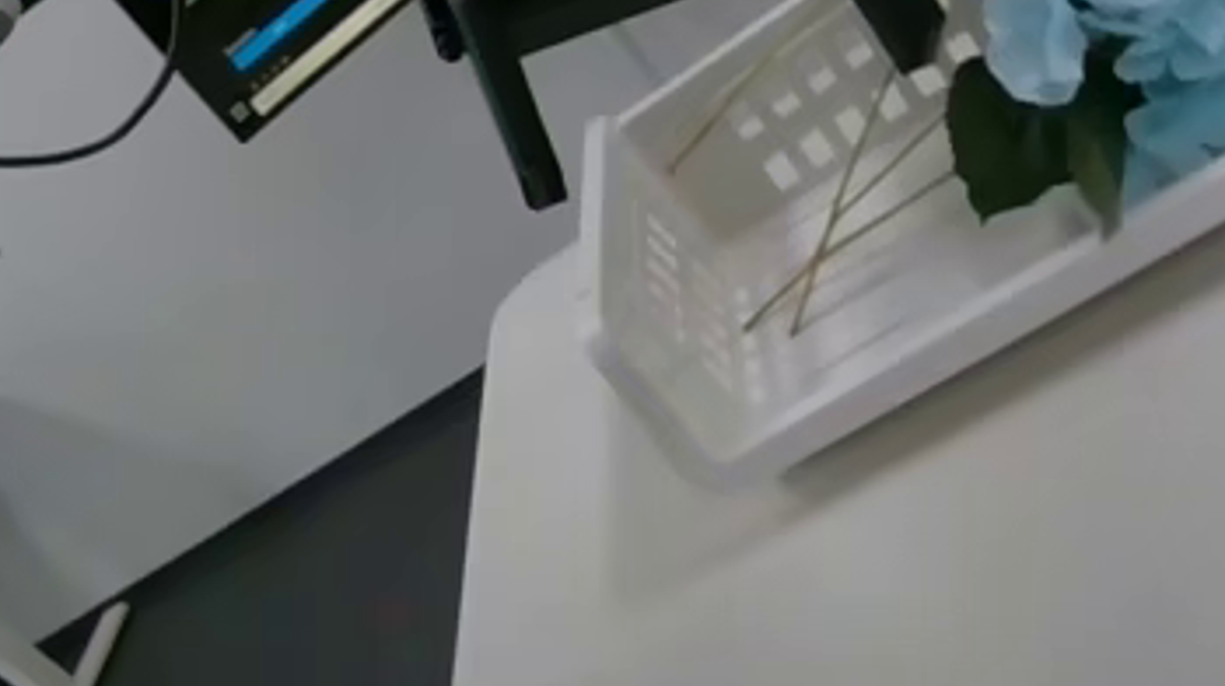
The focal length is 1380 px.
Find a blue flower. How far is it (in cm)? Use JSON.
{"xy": [1037, 36], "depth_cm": 55.1}
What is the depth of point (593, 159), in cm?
77.7
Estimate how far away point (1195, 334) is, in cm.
55.2
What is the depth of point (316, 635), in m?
2.472
